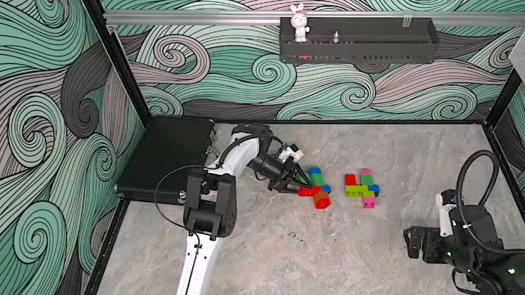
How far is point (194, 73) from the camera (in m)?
1.13
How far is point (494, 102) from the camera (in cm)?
121.4
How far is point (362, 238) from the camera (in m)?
0.96
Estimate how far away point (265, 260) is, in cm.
92.0
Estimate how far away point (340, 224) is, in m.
0.99
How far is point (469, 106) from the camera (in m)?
1.24
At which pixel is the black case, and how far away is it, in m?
(170, 150), 1.092 m
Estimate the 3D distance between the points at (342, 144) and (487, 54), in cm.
51.1
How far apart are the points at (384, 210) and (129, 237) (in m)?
0.69
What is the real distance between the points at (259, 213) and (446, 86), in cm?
72.5
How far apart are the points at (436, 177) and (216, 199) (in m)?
0.70
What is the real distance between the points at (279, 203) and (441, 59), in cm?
64.8
